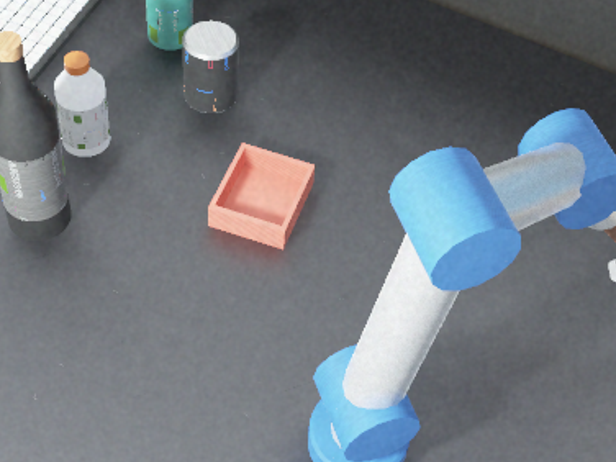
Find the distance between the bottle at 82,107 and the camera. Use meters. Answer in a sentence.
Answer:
Relative to the camera, the bottle at 82,107 sits at a depth of 1.42 m.
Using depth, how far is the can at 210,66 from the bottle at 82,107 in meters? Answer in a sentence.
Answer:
The bottle at 82,107 lies at a distance from the can at 210,66 of about 0.17 m.
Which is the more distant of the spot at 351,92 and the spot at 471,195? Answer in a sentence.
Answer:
Of the spot at 351,92 and the spot at 471,195, the more distant from the viewpoint is the spot at 351,92.
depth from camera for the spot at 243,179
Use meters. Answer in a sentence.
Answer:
The spot at 243,179 appears at a camera distance of 1.49 m.
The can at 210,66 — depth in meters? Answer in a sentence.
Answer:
The estimated depth of the can at 210,66 from the camera is 1.48 m.
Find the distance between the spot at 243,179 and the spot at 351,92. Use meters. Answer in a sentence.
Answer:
Taking depth into account, the spot at 243,179 and the spot at 351,92 are 0.22 m apart.
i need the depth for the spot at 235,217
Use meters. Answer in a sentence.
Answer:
In this image, the depth of the spot at 235,217 is roughly 1.41 m.
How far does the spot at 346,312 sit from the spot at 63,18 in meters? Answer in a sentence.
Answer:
The 3D distance between the spot at 63,18 and the spot at 346,312 comes to 0.61 m.
